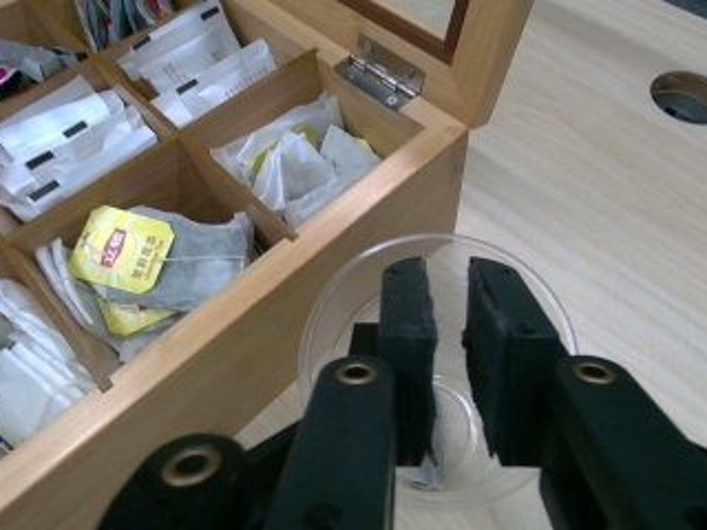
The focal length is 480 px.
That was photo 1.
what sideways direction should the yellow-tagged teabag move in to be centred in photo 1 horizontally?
right

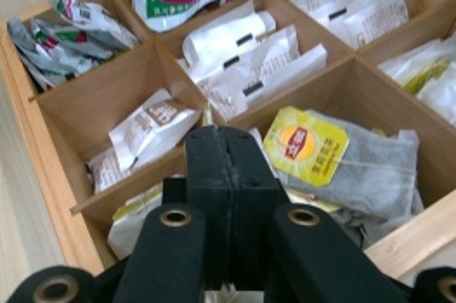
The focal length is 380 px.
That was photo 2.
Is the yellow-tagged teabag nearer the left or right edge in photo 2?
right

